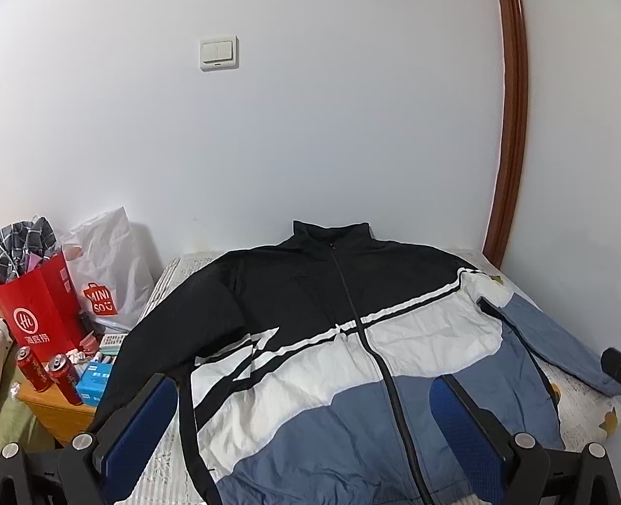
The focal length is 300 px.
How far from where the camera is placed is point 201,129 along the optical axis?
64.8cm

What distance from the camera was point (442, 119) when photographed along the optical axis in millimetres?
695

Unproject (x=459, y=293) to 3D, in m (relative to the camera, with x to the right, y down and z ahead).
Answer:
(0.334, 0.085, 0.610)

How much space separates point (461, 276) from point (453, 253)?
0.193 meters

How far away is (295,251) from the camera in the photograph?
2.434 ft

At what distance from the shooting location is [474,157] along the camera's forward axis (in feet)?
2.447

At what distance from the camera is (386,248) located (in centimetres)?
76.4

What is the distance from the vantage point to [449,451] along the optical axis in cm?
26.9

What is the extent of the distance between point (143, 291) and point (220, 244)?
0.246 meters

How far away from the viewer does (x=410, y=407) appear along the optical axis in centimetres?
33.4

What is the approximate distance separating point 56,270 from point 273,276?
0.572 metres

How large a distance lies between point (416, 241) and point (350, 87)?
461 millimetres

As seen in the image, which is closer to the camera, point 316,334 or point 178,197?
point 316,334

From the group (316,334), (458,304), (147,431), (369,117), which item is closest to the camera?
(147,431)

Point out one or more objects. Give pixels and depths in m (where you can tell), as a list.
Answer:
- light switch [219, 53]: 0.569 m
- red paper bag [39, 306]
- jacket [334, 356]: 0.416 m
- white shopping bag [108, 268]: 0.618 m

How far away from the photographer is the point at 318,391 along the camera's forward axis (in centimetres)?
37.4

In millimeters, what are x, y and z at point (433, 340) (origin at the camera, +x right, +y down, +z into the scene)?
(209, 144, 460)

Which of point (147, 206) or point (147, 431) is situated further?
point (147, 206)
